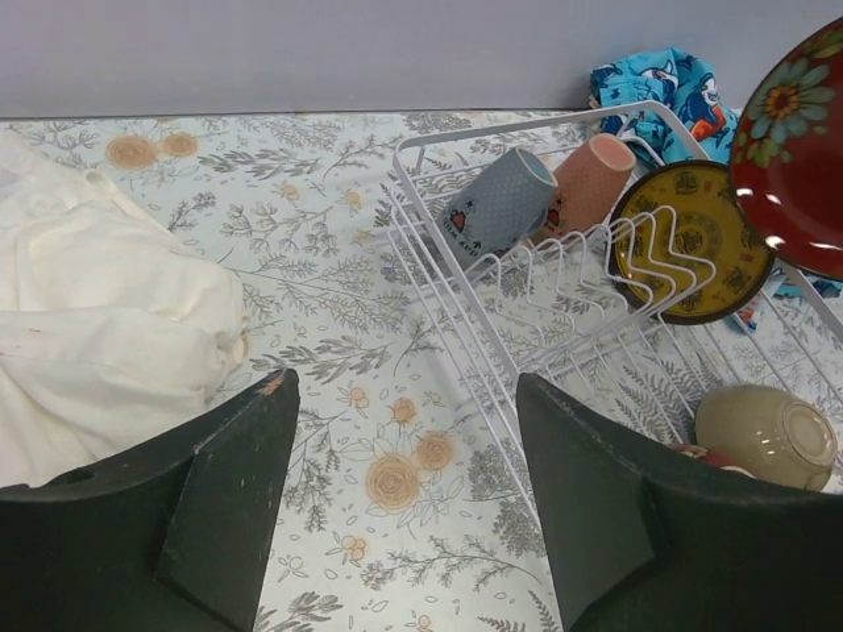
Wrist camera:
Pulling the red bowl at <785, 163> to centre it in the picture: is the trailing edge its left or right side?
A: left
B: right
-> B
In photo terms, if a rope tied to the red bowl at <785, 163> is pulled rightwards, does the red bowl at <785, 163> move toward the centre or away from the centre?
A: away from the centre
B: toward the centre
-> A
